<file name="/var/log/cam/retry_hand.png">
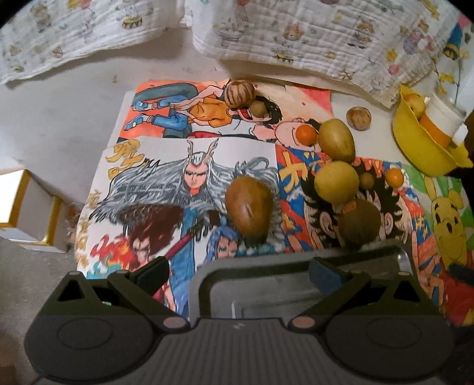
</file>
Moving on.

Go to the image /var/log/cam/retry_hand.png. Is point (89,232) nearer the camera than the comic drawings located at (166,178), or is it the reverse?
Point (89,232).
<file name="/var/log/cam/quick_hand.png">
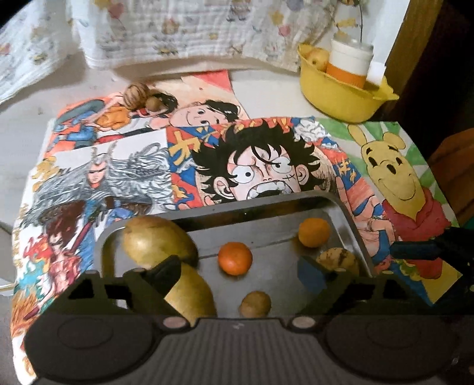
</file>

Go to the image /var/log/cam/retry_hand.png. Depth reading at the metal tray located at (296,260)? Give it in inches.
Approximately 9.3 inches.
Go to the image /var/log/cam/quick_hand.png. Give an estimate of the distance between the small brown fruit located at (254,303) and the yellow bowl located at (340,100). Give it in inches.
Approximately 13.9 inches.
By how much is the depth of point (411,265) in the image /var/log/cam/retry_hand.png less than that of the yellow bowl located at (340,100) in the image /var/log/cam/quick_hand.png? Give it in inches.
3.6 inches.
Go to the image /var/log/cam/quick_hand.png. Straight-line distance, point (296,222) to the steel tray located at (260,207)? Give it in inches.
Approximately 1.9 inches.
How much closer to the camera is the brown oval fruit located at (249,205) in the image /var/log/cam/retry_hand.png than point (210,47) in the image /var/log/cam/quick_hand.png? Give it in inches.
4.0 inches.
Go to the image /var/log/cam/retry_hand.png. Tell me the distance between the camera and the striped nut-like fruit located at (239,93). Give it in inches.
Approximately 12.6 inches.
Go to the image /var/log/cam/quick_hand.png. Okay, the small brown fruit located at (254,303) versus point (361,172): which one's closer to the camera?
The small brown fruit located at (254,303).
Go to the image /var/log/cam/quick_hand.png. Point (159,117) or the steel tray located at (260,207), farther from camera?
Point (159,117).
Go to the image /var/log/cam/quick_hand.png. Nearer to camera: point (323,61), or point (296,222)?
Point (296,222).
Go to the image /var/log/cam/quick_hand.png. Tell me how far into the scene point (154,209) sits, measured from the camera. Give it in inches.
Approximately 9.9 inches.
